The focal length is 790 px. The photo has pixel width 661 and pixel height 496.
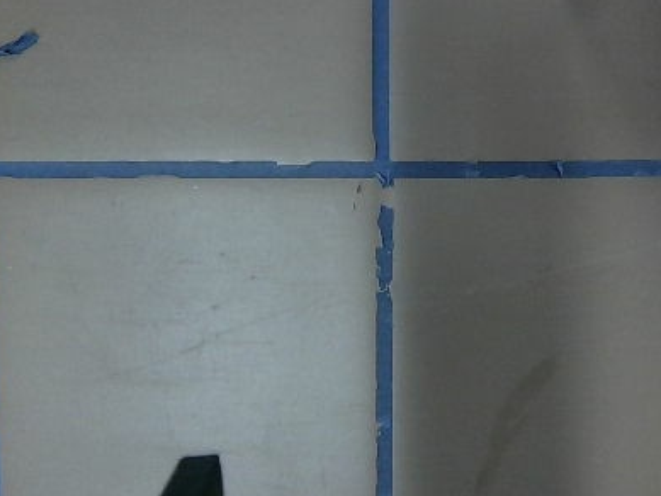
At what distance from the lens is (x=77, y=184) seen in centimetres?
47.9

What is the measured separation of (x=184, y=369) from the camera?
1.623ft

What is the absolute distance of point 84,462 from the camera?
51.1 cm

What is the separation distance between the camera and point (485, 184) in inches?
18.09

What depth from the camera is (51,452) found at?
511 mm

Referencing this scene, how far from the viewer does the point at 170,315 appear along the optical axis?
0.489 m

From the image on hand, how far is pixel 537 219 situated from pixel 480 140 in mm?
59

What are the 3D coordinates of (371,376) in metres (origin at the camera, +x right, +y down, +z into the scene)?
(0.025, 0.078, 0.486)

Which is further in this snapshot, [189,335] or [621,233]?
[189,335]

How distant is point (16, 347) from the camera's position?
0.500m

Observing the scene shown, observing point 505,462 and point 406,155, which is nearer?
point 406,155

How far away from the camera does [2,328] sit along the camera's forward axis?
49.9cm

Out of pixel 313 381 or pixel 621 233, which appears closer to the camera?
pixel 621 233

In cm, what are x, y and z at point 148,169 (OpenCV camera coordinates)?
(-10.7, -4.7, 47.3)

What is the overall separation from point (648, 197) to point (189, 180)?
27.3 centimetres

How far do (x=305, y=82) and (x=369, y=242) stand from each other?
102 millimetres

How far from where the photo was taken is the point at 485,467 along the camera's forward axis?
491mm

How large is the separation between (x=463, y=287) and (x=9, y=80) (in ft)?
0.963

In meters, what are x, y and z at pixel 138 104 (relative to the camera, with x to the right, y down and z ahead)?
(-0.112, -0.085, 0.467)

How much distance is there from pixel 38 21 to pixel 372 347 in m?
0.275

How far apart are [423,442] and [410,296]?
9.2cm
